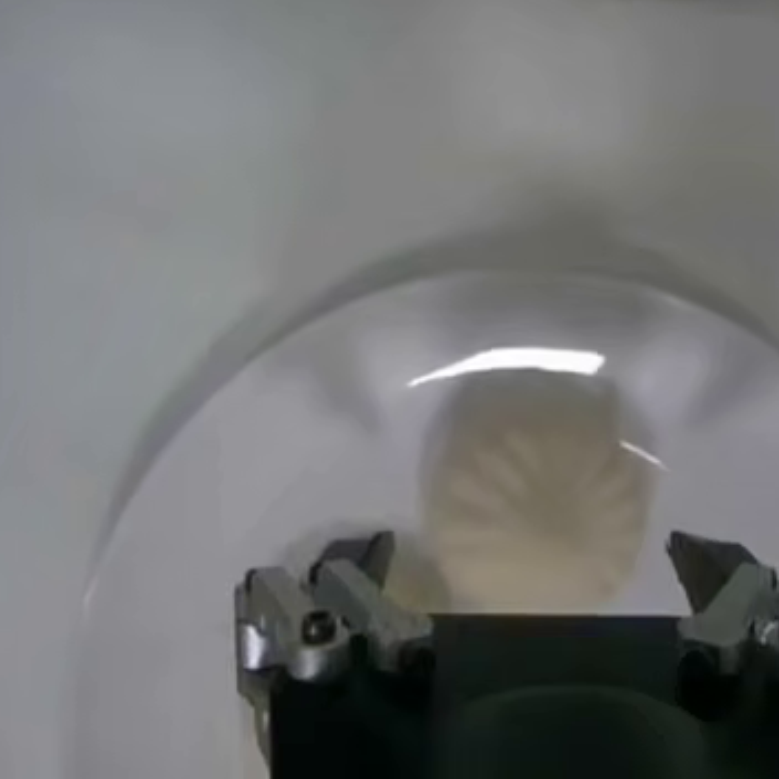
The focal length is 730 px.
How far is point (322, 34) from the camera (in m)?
0.283
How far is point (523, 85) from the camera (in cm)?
28.7
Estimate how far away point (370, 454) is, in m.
0.268
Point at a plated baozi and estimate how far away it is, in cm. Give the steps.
Position in the image: (532, 503)
Edge pixels: (421, 491), (651, 491)
Apparent span = 651 − 421 = 230 px
Actual span ≈ 8.9 cm
Distance = focal length × actual span / apparent span = 730 × 8.9 / 230 = 28.2 cm
